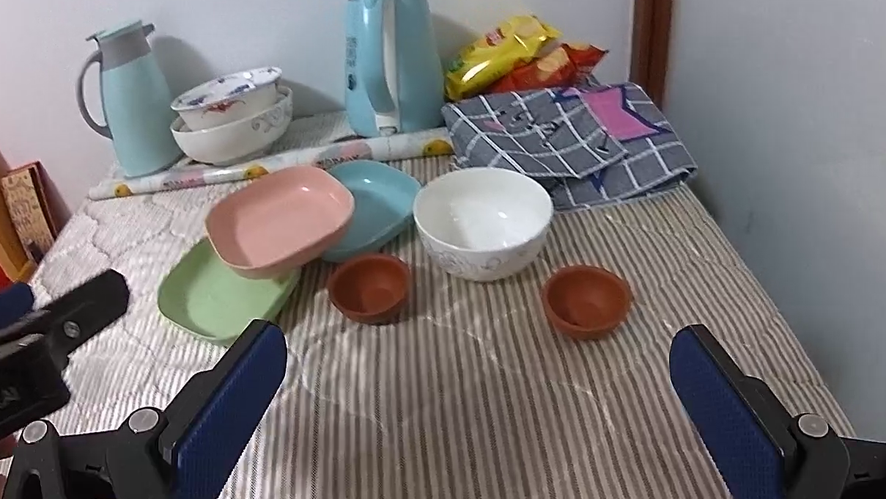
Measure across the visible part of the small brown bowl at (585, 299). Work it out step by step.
Physical span: about 7.2 cm
Edges: (542, 303), (630, 303)
Span in pixels = 630 - 542 = 88 px
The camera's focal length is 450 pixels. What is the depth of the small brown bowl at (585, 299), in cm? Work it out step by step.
Depth = focal length * physical span / span in pixels = 450 * 7.2 / 88 = 36.8 cm
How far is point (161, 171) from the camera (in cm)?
59.6
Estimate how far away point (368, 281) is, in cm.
39.6
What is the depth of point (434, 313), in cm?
38.0
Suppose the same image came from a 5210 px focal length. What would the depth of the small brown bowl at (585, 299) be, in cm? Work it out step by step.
Depth = focal length * physical span / span in pixels = 5210 * 7.2 / 88 = 426.3 cm
